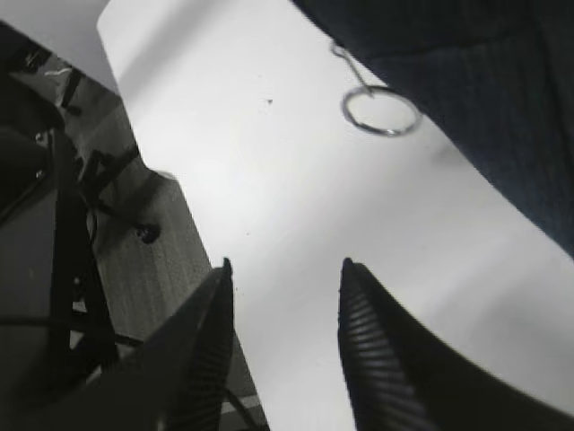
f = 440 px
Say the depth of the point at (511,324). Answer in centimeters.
17 cm
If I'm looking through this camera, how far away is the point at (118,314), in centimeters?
169 cm
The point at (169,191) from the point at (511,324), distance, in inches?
71 in
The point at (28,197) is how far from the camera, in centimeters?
43 cm
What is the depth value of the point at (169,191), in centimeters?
186 cm
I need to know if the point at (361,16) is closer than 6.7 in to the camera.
yes
